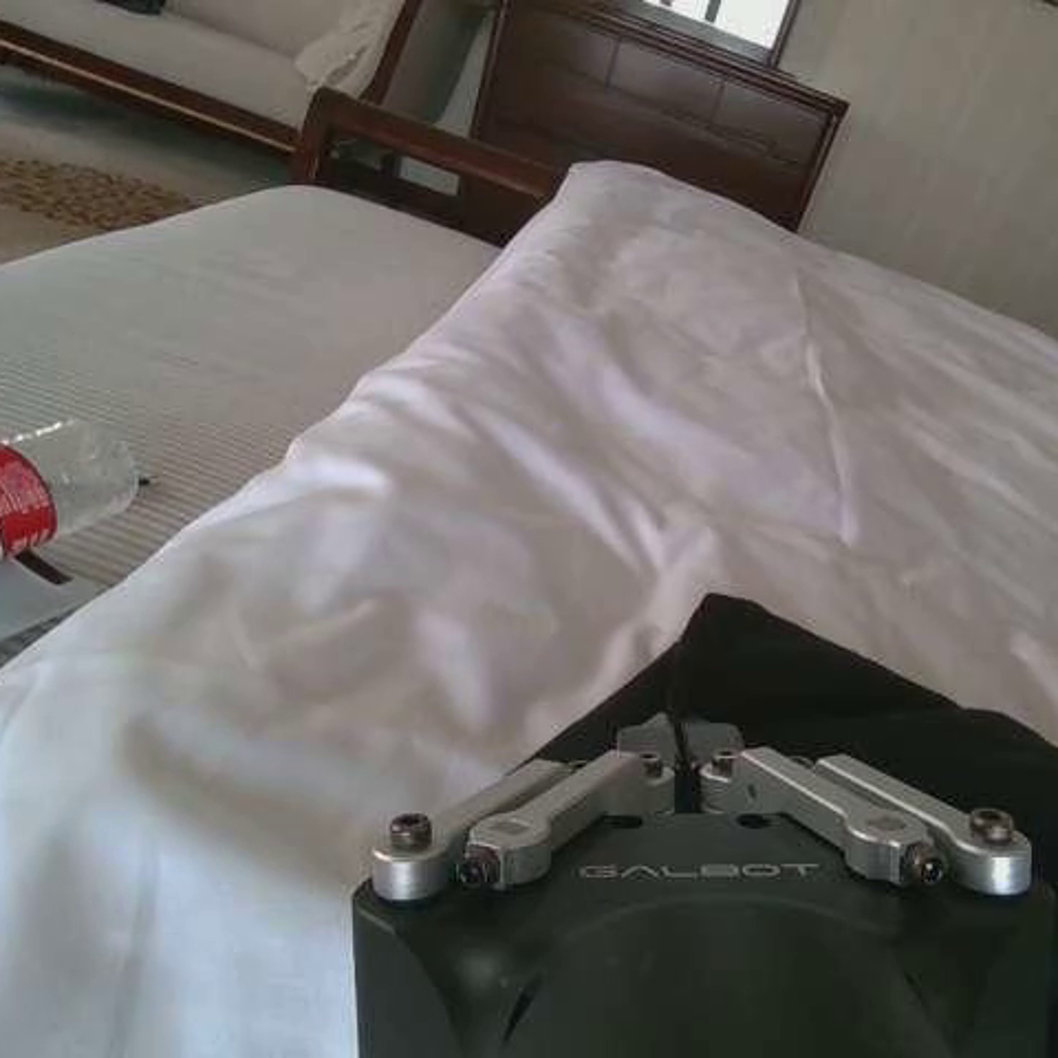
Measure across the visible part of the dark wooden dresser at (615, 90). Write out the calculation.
Real size ≈ 113.6 cm
Edges: (491, 58), (828, 147)
Size in the image = sqrt((828 - 491)^2 + (147 - 58)^2) = 349 px
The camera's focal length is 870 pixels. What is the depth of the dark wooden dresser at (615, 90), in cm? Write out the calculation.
Depth = focal length * real size / size in the image = 870 * 113.6 / 349 = 283.2 cm
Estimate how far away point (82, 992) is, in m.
0.183
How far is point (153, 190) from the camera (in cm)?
255.2
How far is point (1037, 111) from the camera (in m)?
3.147
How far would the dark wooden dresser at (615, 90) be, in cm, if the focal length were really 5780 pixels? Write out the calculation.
Depth = focal length * real size / size in the image = 5780 * 113.6 / 349 = 1881.4 cm
